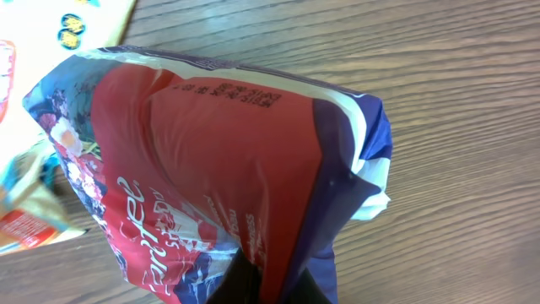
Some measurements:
(1) Could you work out the distance between the spot at pixel (x=377, y=87) and the spot at pixel (x=235, y=42)?
a) 10 inches
b) 5 inches
Solution: b
(2) farther from camera: the spot at pixel (x=235, y=42) than the spot at pixel (x=238, y=175)?
a) No
b) Yes
Solution: b
(3) For this image, is the spot at pixel (x=364, y=263) less than 20 inches away from the camera?
a) Yes
b) No
Solution: a
